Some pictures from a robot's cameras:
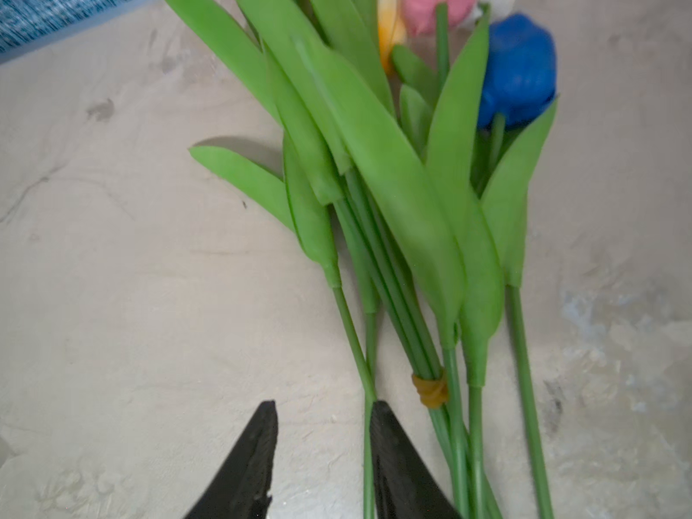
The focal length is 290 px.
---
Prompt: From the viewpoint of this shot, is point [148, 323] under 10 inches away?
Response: yep

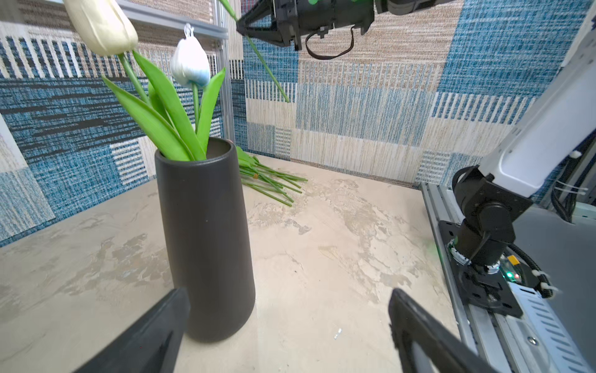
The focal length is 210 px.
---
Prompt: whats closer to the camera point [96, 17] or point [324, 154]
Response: point [96, 17]

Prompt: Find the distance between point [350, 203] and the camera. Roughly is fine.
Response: approx. 21 inches

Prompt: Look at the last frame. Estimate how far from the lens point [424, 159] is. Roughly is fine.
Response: approx. 25 inches

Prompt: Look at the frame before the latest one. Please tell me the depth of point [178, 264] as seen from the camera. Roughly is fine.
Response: approx. 7 inches

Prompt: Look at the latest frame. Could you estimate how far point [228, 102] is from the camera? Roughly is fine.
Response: approx. 33 inches

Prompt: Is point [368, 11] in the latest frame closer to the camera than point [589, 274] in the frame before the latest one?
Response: nope

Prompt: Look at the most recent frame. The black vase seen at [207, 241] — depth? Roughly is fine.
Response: approx. 8 inches

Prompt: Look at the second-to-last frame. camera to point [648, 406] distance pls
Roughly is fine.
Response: approx. 5 inches

